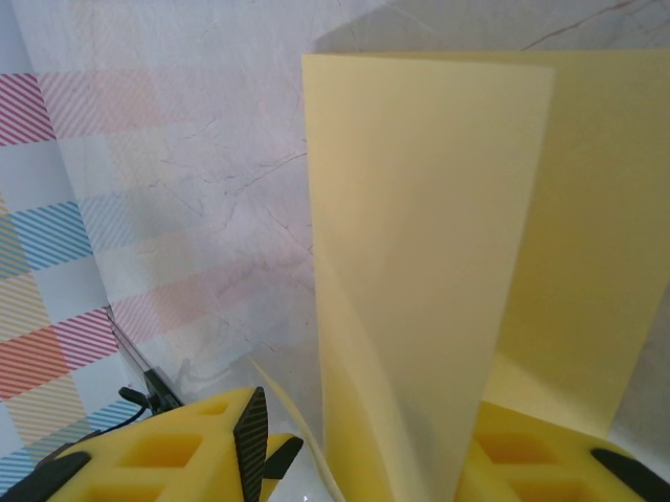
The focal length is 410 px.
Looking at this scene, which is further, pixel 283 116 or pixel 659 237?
pixel 283 116

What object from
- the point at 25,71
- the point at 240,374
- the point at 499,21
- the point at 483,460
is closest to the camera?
the point at 483,460

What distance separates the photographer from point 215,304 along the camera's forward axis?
25.5 cm

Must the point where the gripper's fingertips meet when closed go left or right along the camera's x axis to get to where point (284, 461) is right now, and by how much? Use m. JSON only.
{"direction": "left", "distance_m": 0.021}

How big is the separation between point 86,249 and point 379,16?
2.094 ft

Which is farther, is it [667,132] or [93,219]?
[93,219]

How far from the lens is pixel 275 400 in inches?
8.96

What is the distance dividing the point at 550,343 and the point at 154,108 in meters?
0.23

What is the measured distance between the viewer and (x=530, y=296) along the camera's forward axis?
0.306 ft

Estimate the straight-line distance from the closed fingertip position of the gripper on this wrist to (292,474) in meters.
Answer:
0.18

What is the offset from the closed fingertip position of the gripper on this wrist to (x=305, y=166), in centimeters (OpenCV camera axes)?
(-1.0, -6.5, 5.0)

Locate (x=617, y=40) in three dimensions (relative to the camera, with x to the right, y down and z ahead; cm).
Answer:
(4.8, -3.5, 6.7)

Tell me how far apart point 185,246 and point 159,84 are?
0.10 m

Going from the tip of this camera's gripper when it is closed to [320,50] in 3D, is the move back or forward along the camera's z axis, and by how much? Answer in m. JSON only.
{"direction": "forward", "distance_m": 0.027}

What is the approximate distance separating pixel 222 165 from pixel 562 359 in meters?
0.16

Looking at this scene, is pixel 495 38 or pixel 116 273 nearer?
pixel 495 38

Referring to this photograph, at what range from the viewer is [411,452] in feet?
0.29

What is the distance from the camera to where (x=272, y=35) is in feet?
0.44

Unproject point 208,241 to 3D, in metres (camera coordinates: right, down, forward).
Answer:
(-0.068, -0.006, 0.232)

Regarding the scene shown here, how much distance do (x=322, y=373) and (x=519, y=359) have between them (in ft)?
0.29

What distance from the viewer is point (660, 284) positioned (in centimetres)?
7.3

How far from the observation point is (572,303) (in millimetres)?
86

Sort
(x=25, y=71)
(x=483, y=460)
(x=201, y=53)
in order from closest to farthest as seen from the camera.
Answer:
(x=483, y=460) → (x=201, y=53) → (x=25, y=71)

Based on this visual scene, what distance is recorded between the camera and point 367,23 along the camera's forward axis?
0.342 ft

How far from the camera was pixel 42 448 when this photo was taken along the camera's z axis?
0.64 m

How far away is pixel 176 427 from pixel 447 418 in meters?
0.05

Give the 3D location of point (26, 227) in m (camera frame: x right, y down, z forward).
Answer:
(-0.418, -0.035, 0.561)
